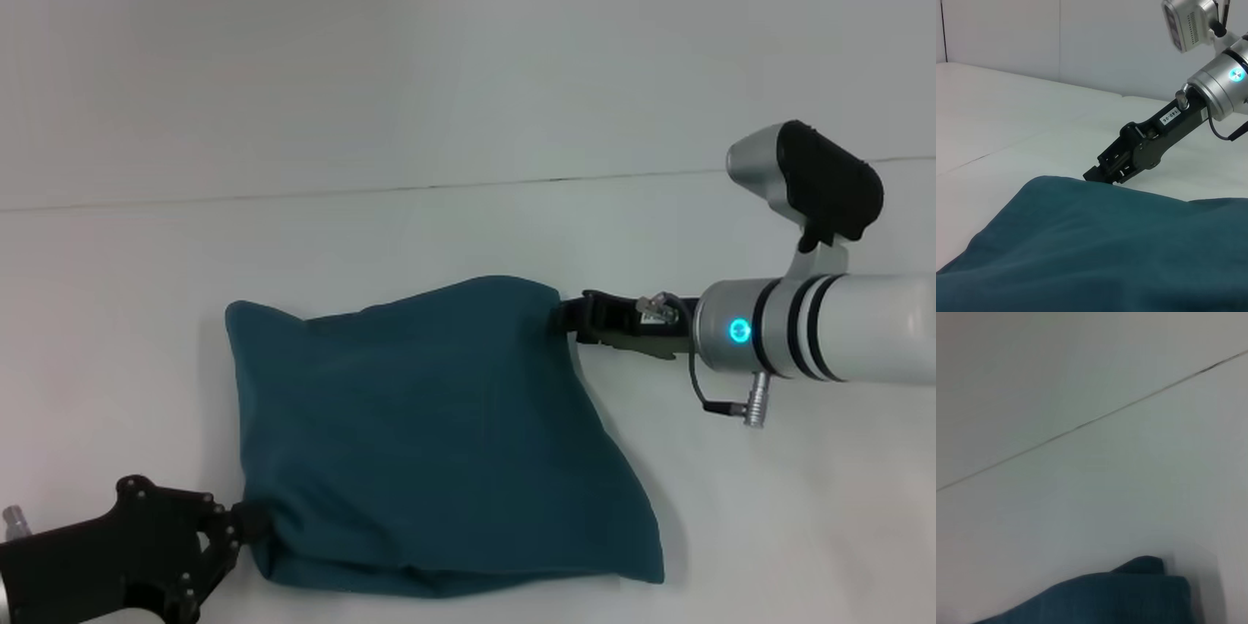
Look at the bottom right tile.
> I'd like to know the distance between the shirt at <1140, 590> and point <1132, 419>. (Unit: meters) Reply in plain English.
Roughly 0.148 m.
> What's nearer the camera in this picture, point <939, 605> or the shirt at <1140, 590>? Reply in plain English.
Should be the shirt at <1140, 590>.
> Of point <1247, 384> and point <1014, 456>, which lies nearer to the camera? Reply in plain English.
Point <1247, 384> is the nearer one.
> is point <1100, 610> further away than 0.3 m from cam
No.
